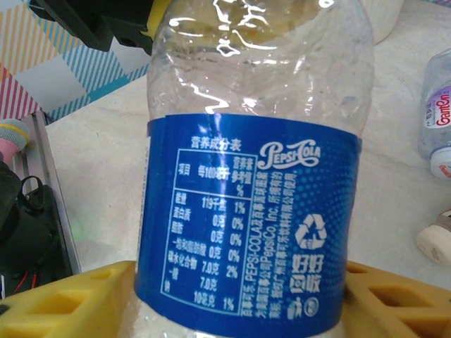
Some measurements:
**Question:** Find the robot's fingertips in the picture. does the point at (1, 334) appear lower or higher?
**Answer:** lower

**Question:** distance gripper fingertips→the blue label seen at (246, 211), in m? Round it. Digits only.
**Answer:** 0.05

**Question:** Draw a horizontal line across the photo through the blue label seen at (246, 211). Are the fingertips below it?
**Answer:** yes

